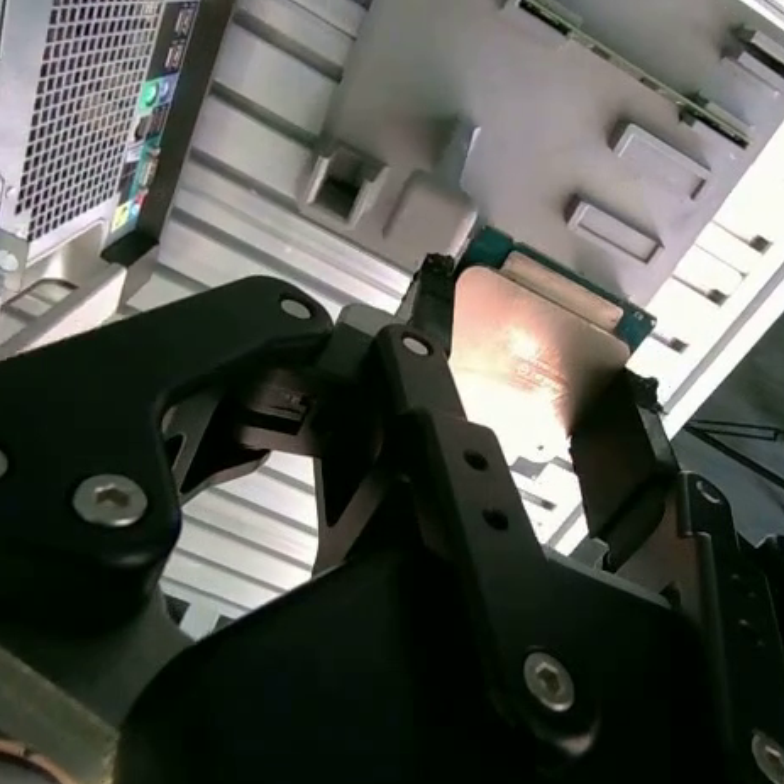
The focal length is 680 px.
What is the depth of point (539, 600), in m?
0.071
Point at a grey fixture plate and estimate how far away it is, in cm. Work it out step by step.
Position in the image: (585, 165)
Edge pixels: (336, 99), (752, 158)
Size in the image = √((752 - 336)² + (158 - 99)²) = 420 px
Real size ≈ 22.9 cm
Distance = focal length · real size / size in the image = 680 · 22.9 / 420 = 37.1 cm
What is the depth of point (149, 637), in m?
0.064
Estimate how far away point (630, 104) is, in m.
0.356
